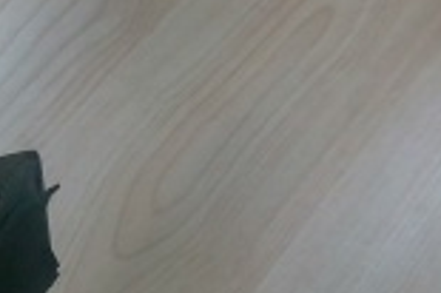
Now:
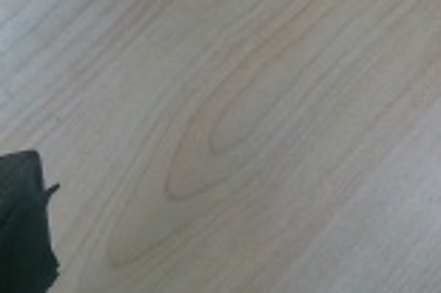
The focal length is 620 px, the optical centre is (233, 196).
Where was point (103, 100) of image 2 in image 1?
[50, 169]
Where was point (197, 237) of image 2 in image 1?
[146, 292]
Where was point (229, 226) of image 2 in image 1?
[175, 279]
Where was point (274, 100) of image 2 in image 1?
[211, 158]
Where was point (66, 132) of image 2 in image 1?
hidden
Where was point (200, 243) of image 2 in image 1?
out of view
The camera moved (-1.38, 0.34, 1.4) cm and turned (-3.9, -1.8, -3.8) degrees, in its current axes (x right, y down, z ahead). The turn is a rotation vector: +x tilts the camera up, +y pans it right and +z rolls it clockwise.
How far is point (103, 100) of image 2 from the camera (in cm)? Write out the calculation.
Match in image 1: (50, 169)
Lens distortion: small
With the camera's turn undone = (50, 169) rotated by (3.9, 1.8, 3.8) degrees = (74, 116)
Disparity in x = 74 − 103 = -29 px
Pixels from centre = 74 − 233 = -159 px
Depth = (focal length × move right − pixels from centre × move ahead) ÷ disparity = (620 × (-1.38) − (-159) × 1.4) ÷ (-29) = (-855.6 − (-222.6)) ÷ (-29) = -633 ÷ (-29) = 21.8 cm
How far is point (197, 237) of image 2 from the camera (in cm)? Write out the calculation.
Match in image 1: (146, 292)
Lens distortion: small
With the camera's turn undone = (146, 292) rotated by (3.9, 1.8, 3.8) degrees = (162, 244)
Disparity in x = 162 − 197 = -35 px
Pixels from centre = 162 − 233 = -71 px
Depth = (focal length × move right − pixels from centre × move ahead) ÷ disparity = (620 × (-1.38) − (-71) × 1.4) ÷ (-35) = (-855.6 − (-99.4)) ÷ (-35) = -756.2 ÷ (-35) = 21.6 cm
